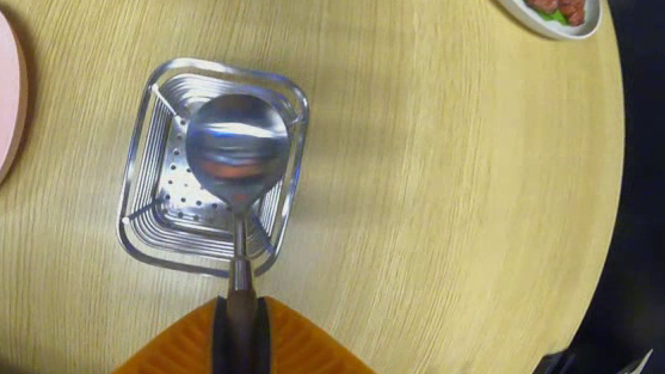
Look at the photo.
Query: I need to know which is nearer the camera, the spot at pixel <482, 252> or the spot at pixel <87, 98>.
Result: spot at pixel <87, 98>
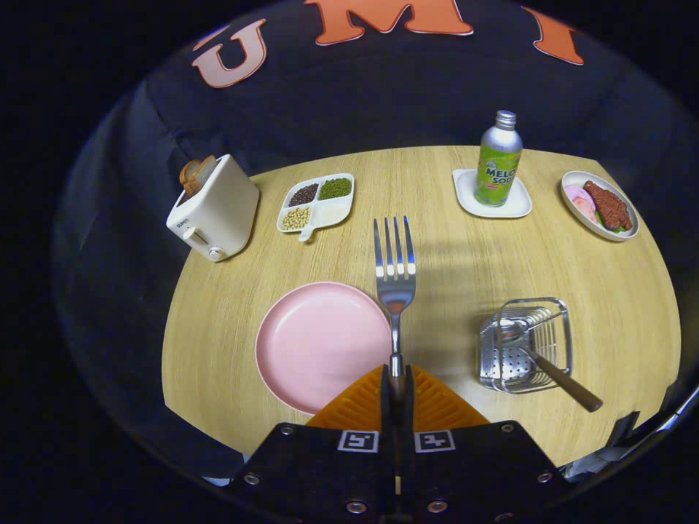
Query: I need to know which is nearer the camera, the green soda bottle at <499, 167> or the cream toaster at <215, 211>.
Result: green soda bottle
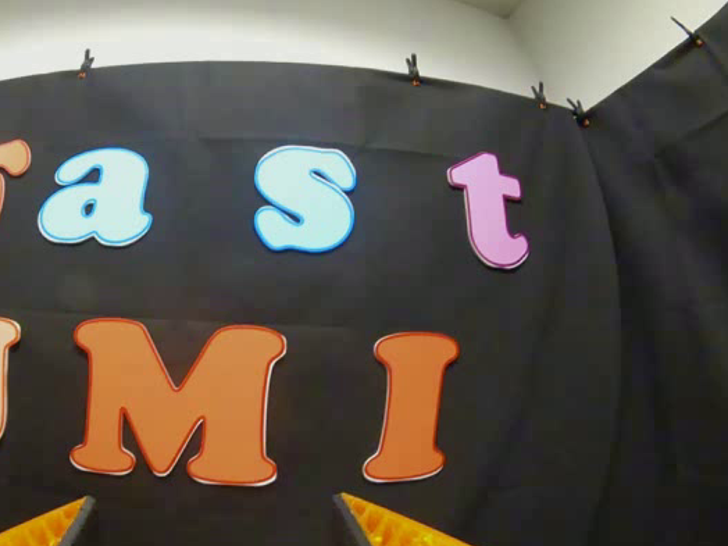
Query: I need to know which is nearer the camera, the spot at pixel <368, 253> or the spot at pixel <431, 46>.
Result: spot at pixel <368, 253>
